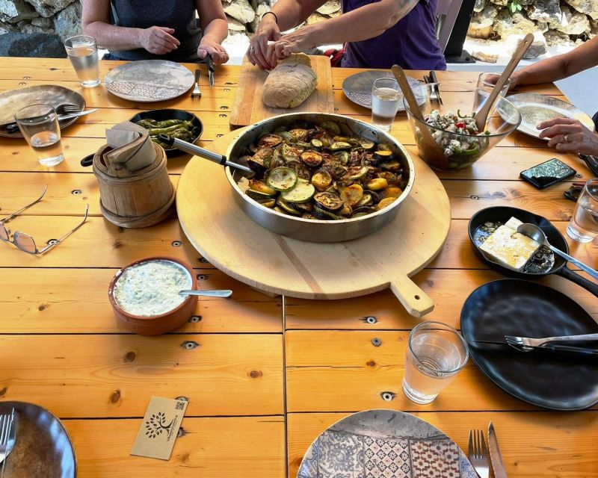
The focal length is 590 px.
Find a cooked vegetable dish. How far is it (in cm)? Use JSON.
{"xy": [321, 173], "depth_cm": 113.5}
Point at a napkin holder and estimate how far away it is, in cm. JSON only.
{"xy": [134, 188], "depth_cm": 106.0}
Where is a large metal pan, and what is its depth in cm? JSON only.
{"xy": [315, 225], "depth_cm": 101.7}
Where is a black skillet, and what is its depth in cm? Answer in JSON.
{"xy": [163, 118], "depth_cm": 134.7}
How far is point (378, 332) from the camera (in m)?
0.966
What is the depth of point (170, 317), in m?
0.921
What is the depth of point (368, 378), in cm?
90.8
